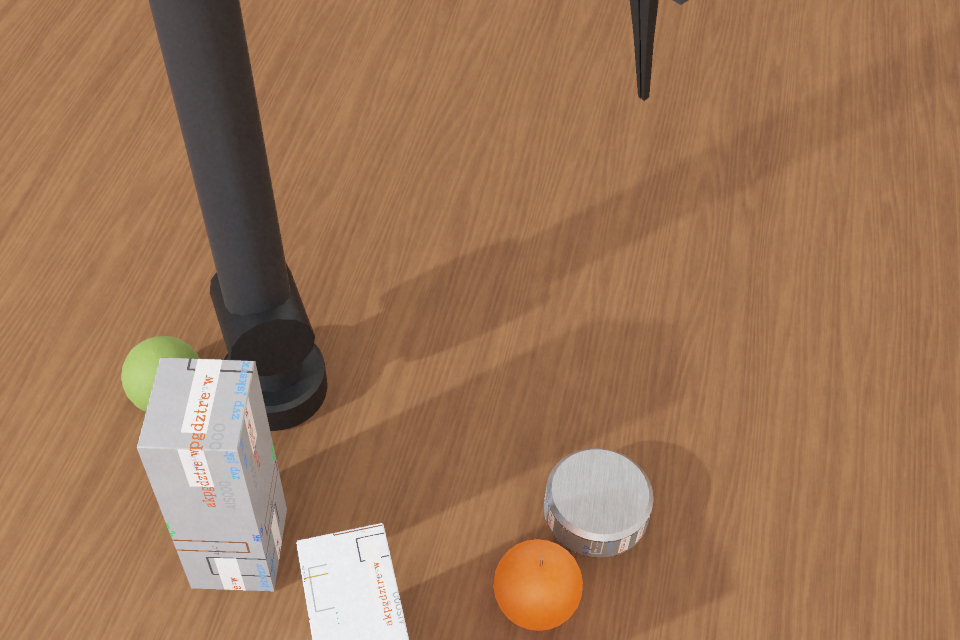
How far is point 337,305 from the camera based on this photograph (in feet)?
3.423

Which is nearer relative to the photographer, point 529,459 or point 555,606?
point 555,606

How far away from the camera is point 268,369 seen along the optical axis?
894 mm

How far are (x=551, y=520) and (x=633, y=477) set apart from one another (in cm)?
7.4

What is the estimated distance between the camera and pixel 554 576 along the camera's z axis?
31.89 inches

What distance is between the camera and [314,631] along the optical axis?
0.691 m

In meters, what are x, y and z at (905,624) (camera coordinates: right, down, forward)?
(0.325, 0.233, 0.857)

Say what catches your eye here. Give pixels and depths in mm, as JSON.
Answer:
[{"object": "box", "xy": [215, 472], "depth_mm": 727}]

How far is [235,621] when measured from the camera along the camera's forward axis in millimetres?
845

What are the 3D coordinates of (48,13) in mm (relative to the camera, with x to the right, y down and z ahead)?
(-505, -359, 1313)

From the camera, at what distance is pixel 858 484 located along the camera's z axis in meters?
0.935

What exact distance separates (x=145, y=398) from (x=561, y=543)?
1.175 feet

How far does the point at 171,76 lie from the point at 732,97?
73.6 centimetres

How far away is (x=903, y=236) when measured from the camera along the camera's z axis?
3.670ft

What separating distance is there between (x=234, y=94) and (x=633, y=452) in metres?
0.454

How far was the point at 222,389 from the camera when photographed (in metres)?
0.736

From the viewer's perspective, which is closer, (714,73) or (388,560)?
(388,560)

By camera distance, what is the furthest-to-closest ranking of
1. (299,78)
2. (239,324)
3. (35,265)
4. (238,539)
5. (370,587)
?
(299,78) → (35,265) → (239,324) → (238,539) → (370,587)
